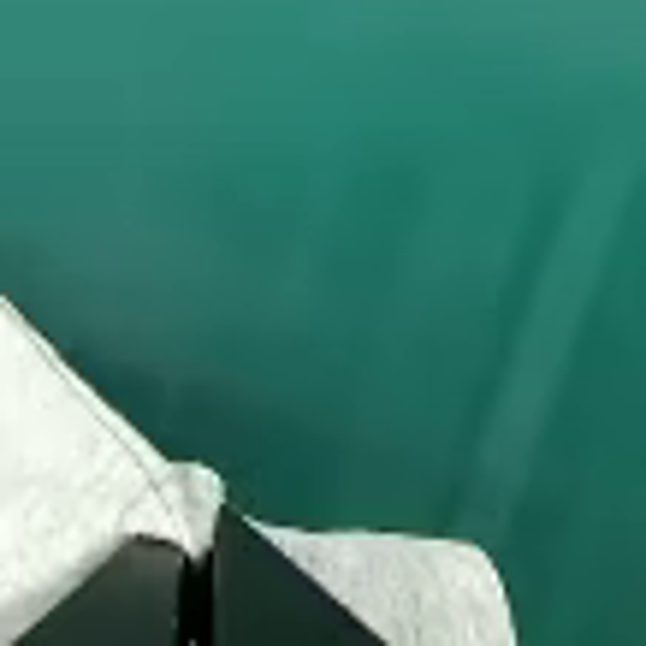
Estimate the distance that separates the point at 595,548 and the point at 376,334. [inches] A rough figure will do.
4 in

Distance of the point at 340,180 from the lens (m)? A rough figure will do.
0.54 m

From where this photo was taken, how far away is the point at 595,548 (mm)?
509 mm

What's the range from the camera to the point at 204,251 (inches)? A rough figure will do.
21 in

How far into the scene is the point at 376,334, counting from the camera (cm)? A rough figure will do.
53 cm

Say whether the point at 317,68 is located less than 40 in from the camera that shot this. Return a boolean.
true

